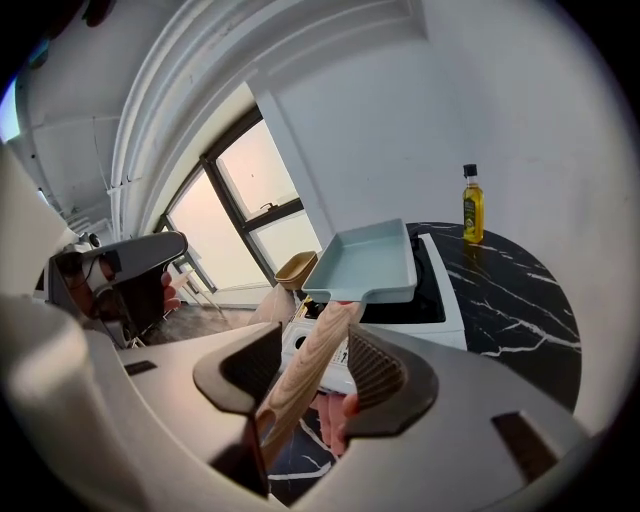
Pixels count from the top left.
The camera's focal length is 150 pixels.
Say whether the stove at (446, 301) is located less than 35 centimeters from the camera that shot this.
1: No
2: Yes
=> 2
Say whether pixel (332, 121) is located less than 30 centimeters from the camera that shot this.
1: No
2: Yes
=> 1
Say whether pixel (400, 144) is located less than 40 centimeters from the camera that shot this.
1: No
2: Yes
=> 1
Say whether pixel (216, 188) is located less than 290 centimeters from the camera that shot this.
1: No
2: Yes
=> 2
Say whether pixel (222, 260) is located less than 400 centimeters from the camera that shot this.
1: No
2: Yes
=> 2
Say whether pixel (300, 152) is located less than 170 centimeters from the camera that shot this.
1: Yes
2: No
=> 1
